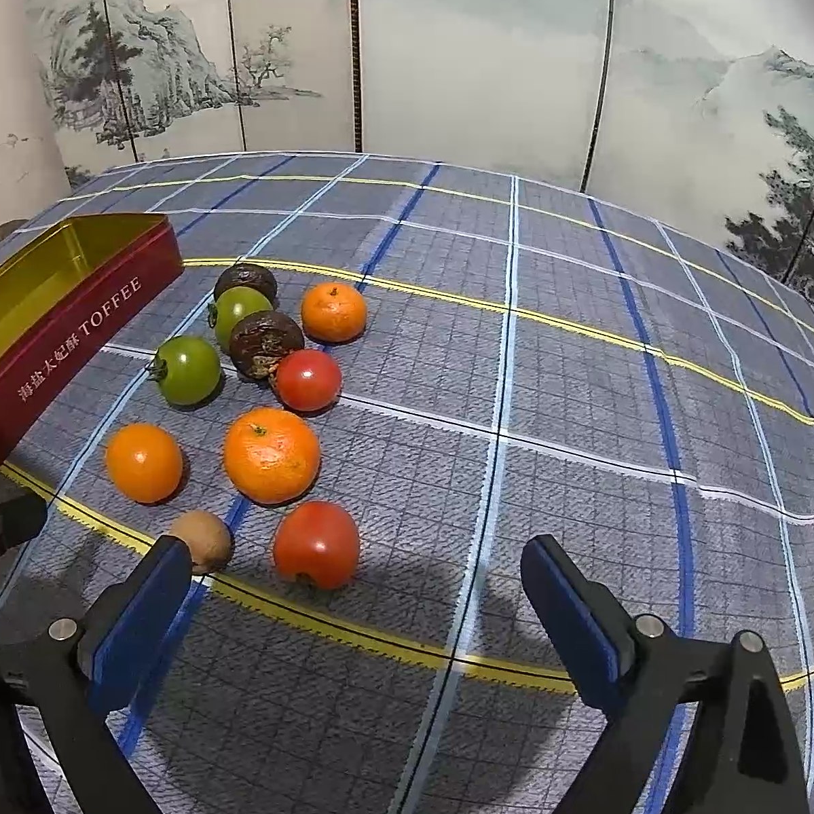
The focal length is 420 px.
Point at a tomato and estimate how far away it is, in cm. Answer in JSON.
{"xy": [309, 377], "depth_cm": 19.2}
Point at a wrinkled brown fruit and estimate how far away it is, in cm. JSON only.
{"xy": [263, 337], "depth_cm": 19.9}
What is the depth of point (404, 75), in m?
0.63
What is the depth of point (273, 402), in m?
0.21
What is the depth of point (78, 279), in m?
0.33
